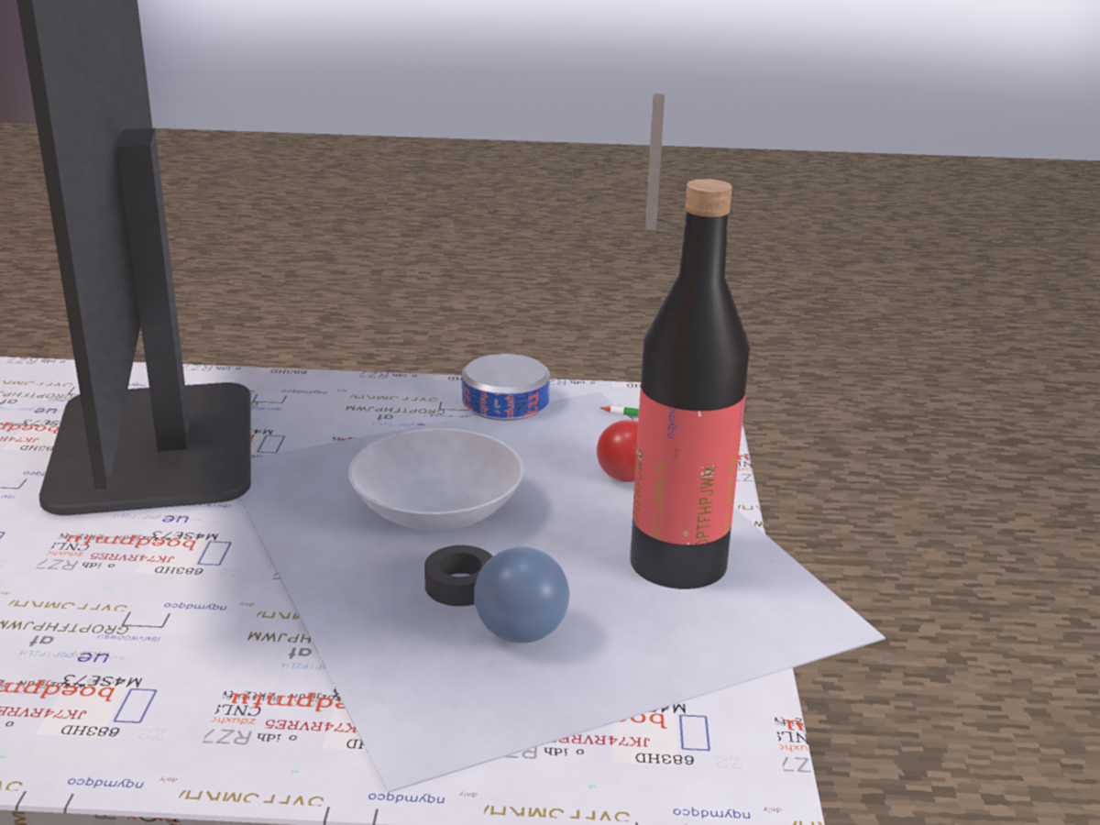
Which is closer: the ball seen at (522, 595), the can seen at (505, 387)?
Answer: The ball.
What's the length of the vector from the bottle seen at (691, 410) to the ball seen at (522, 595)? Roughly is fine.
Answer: Roughly 7 inches.
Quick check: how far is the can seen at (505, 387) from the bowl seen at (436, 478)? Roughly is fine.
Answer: Roughly 5 inches.
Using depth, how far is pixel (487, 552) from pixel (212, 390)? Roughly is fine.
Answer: Roughly 16 inches.
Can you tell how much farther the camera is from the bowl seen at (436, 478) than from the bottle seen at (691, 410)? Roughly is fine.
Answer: Roughly 8 inches.
